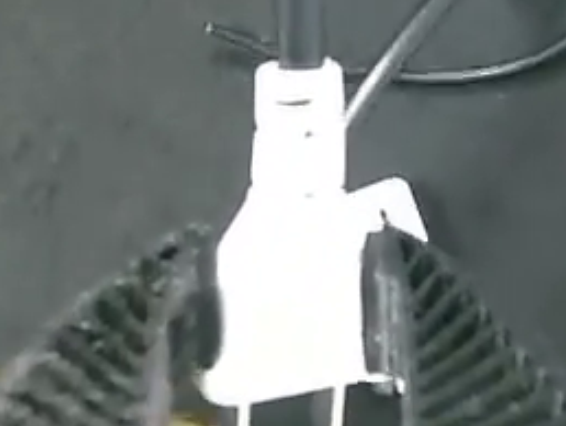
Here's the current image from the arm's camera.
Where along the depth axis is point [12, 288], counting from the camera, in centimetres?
Approx. 28.8 centimetres
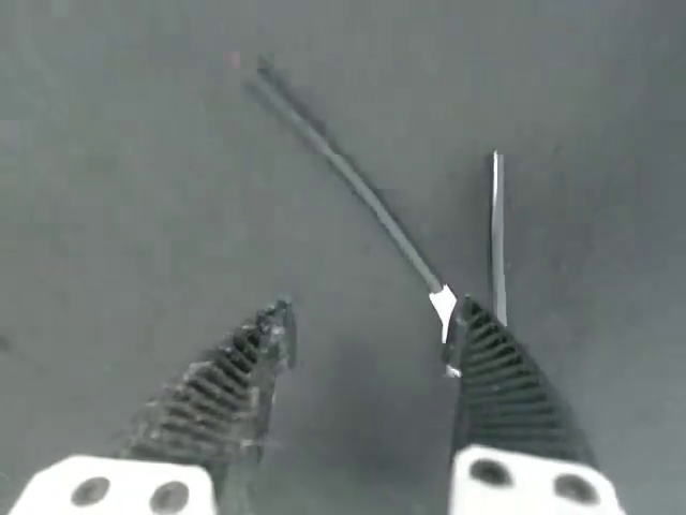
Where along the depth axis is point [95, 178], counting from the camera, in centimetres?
Approx. 18.1 centimetres
